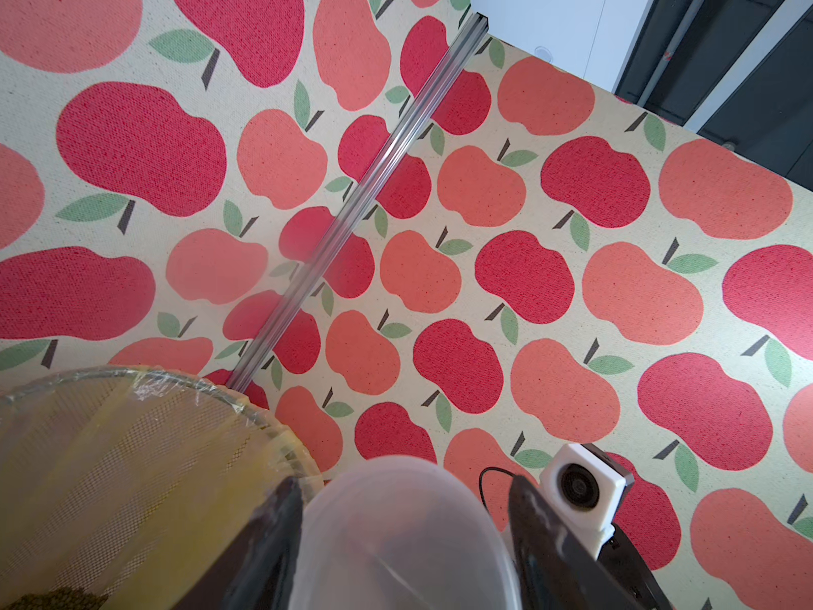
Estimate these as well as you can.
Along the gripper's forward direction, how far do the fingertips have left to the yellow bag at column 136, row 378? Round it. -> 17 cm.
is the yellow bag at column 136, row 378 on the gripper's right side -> Nope.
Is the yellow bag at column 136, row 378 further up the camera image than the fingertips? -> Yep.
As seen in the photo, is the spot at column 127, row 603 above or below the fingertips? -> Below.
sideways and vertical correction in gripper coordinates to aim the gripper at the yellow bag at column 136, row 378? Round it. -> Left by 23 cm and down by 10 cm.
